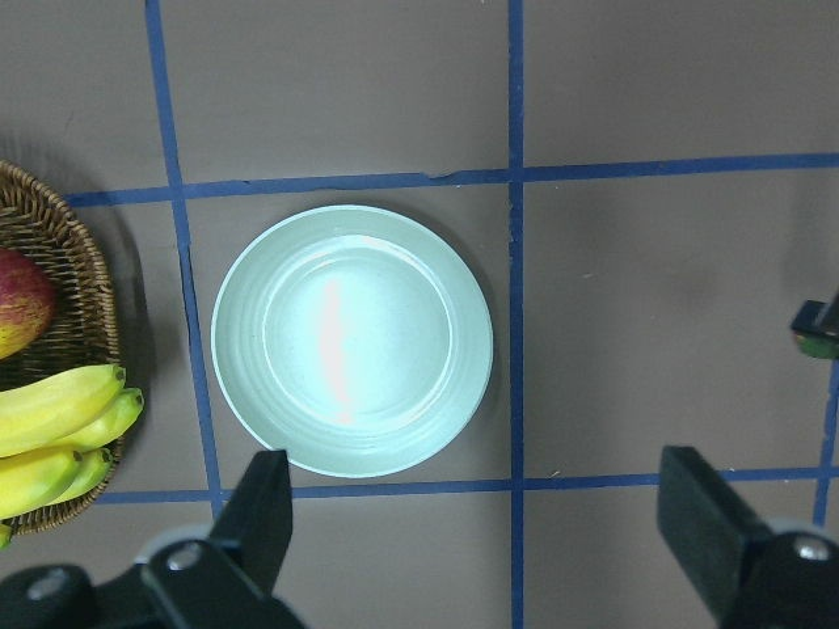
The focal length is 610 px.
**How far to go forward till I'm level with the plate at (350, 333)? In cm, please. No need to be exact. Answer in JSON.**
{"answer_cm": 28}

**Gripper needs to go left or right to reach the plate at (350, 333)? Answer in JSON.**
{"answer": "left"}

